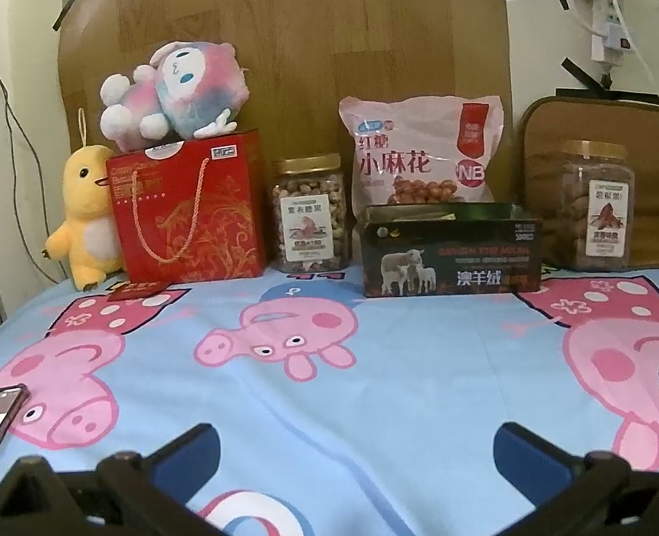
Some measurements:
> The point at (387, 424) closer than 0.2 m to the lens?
Nope
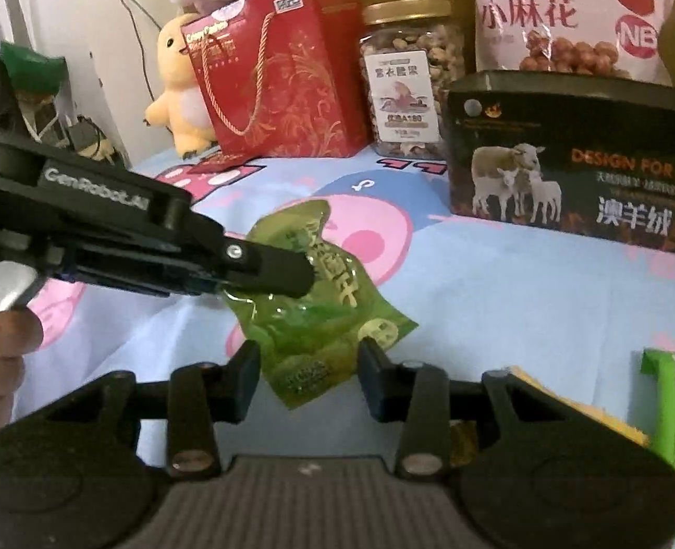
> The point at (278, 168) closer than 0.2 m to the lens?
Nope
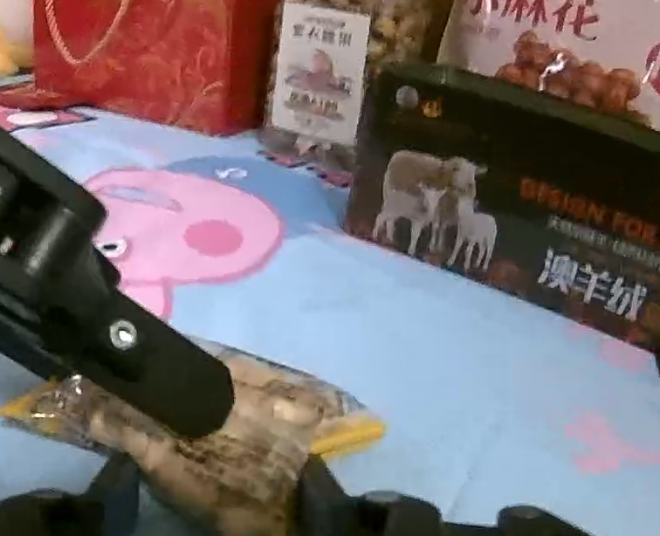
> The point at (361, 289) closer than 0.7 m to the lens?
Yep
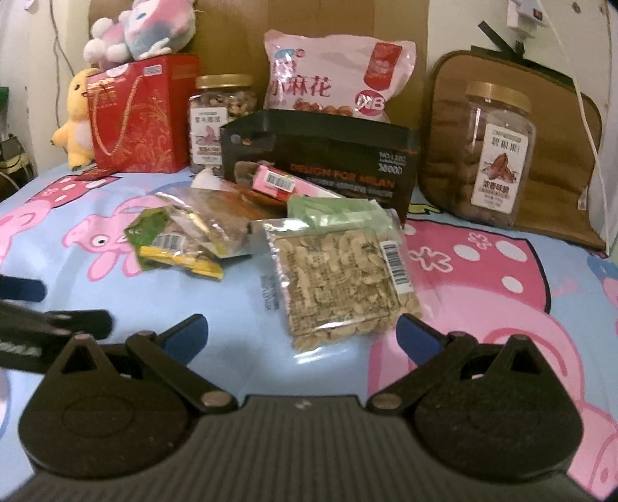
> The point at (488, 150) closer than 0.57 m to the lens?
Yep
